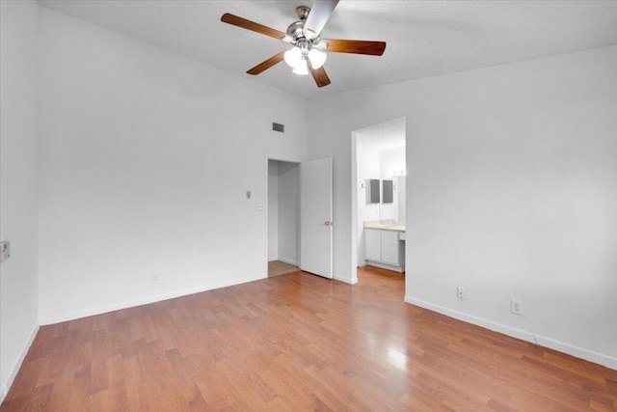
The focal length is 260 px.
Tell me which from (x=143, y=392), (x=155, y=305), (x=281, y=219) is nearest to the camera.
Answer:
(x=143, y=392)

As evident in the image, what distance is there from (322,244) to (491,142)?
8.97ft

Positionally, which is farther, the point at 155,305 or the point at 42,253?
the point at 155,305

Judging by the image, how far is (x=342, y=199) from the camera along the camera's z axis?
4.28m

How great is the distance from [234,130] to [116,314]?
2779 millimetres

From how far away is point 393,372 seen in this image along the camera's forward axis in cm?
199

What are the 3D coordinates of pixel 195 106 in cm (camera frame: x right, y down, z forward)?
(-155, -136, 358)

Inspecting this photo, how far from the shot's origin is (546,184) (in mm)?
2379

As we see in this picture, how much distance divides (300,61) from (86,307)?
3.40 metres

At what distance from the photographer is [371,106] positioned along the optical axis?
3807 mm

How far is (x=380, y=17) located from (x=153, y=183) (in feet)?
10.0

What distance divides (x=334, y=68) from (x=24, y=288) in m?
3.84

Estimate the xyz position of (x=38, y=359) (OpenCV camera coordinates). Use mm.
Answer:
(-2213, 1254, 2133)

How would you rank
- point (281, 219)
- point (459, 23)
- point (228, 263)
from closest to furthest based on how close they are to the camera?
point (459, 23)
point (228, 263)
point (281, 219)

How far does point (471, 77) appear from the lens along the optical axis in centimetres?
280

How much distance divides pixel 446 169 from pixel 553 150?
2.97ft

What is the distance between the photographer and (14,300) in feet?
6.51

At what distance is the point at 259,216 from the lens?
4.27m

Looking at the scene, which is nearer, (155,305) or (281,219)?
(155,305)

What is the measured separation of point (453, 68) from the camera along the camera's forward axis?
2865 mm

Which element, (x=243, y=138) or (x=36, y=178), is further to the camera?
(x=243, y=138)

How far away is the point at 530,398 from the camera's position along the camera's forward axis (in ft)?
5.73

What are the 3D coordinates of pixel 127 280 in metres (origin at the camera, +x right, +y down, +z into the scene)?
(-2.14, 0.88, 3.09)
